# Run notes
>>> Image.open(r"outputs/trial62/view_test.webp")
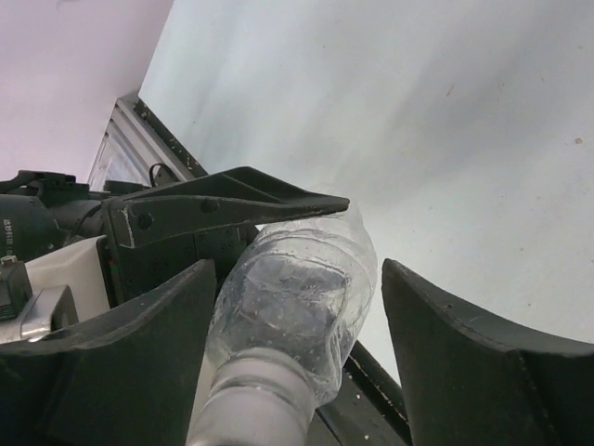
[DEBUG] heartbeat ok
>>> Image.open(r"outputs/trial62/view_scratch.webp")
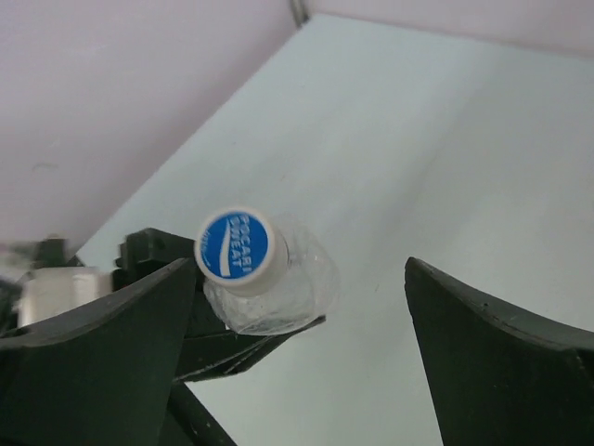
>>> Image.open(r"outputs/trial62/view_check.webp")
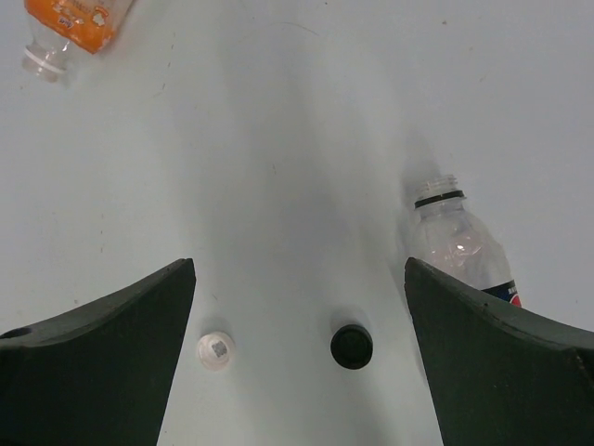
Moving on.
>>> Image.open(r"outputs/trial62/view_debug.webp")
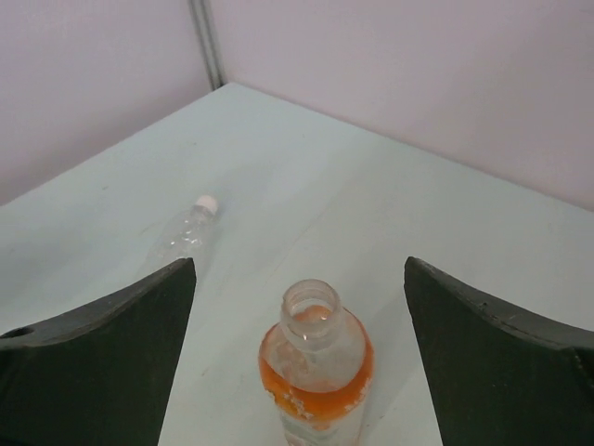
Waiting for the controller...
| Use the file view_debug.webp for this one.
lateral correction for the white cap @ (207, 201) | left by 12 cm |
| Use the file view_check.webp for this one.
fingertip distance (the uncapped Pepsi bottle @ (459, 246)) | 11 cm |
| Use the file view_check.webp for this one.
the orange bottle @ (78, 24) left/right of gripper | left |
